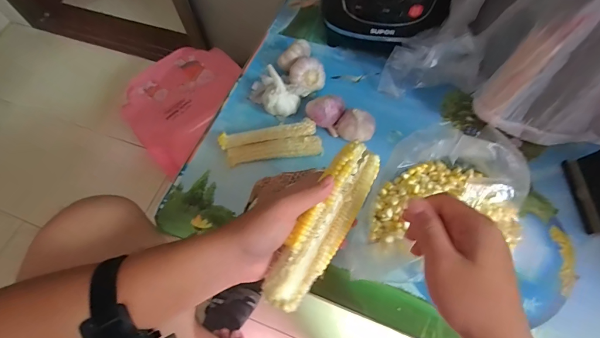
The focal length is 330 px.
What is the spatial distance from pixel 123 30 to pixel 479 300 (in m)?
1.640

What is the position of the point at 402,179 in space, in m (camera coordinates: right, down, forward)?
(0.134, 0.014, 0.431)

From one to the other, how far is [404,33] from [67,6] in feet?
5.031

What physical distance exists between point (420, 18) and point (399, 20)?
31 mm

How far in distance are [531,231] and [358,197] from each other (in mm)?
249

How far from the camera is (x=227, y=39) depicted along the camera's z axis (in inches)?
41.04

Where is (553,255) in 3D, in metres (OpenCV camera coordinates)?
(0.303, 0.103, 0.397)

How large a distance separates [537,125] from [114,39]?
1.583 m

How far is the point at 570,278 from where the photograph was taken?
1.262 ft

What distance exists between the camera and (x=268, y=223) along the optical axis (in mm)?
290

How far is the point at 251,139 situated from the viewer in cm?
46.4

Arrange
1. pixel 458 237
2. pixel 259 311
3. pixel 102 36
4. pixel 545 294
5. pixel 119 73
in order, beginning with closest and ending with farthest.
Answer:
1. pixel 458 237
2. pixel 545 294
3. pixel 259 311
4. pixel 119 73
5. pixel 102 36

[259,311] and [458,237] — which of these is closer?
[458,237]

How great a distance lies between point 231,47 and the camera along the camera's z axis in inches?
41.74

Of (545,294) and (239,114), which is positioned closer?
(545,294)

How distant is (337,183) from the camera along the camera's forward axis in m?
0.311

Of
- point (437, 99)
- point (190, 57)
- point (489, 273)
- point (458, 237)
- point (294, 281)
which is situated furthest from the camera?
point (190, 57)

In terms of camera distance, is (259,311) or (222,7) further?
(222,7)

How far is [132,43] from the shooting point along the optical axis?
4.740 ft

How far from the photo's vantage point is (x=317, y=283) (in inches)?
15.48

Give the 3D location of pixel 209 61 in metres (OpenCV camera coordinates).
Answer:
(-0.254, -0.300, 0.929)

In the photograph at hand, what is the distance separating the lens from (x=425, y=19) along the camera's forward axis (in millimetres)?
473

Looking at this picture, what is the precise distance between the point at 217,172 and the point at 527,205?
413mm
